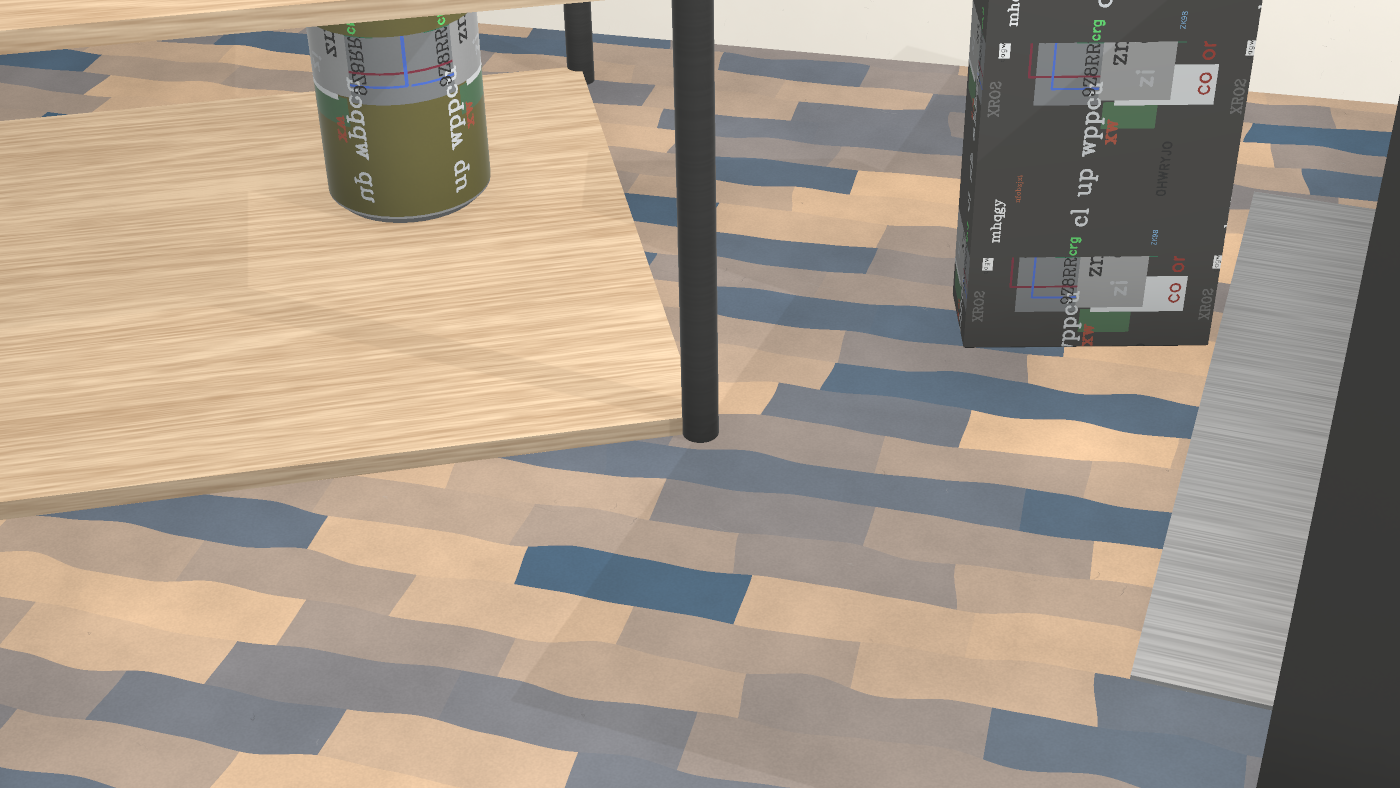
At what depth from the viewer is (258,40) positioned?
36.78 inches

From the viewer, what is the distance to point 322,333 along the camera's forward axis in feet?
2.293

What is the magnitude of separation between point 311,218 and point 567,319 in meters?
0.133

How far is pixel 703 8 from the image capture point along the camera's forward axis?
56.4 cm

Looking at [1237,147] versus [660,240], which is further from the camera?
[660,240]

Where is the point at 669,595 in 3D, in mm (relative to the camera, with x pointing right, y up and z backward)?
(-9, -61, -585)

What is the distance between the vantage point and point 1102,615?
1.886 feet

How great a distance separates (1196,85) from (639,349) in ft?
0.693

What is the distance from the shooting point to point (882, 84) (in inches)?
34.74

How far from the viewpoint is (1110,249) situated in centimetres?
67.3

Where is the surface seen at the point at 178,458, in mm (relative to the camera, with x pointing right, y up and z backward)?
(-173, -21, -636)

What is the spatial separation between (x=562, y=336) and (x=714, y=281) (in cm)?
9.5

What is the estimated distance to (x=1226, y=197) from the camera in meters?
0.661

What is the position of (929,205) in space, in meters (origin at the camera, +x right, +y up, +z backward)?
(0.094, 0.077, -0.786)

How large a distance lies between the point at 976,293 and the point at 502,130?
25.0 centimetres

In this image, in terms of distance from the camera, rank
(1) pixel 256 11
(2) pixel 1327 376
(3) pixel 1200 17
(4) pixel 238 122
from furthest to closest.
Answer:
(4) pixel 238 122 → (2) pixel 1327 376 → (3) pixel 1200 17 → (1) pixel 256 11

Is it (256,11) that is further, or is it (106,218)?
(106,218)

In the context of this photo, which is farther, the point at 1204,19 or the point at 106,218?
the point at 106,218

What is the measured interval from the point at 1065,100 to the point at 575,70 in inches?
11.99

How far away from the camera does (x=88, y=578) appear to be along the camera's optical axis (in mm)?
596

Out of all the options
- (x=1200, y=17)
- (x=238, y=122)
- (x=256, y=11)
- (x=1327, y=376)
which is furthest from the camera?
(x=238, y=122)

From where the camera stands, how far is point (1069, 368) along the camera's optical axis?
2.248ft

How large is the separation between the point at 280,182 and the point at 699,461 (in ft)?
0.844
